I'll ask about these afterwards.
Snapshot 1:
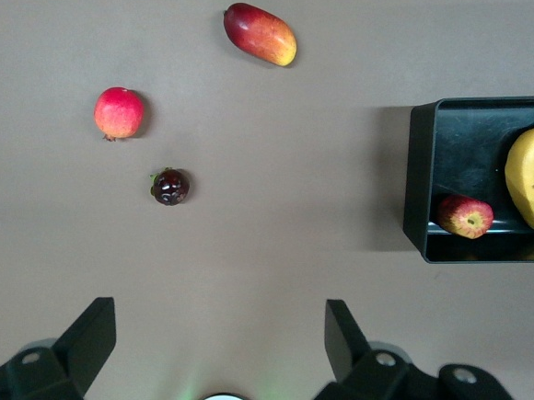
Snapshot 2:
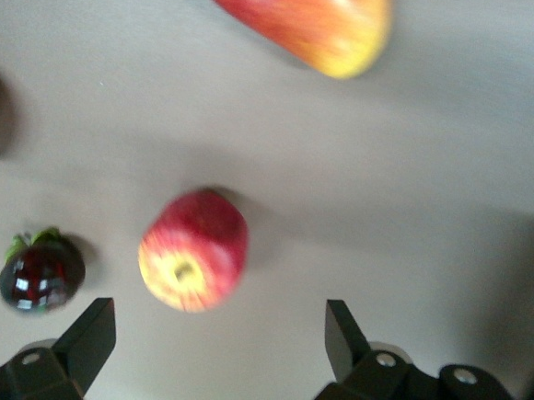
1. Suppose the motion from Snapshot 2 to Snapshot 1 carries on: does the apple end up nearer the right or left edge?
right
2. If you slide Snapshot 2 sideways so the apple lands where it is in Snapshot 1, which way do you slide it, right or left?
right
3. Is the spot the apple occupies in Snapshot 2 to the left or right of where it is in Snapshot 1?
left
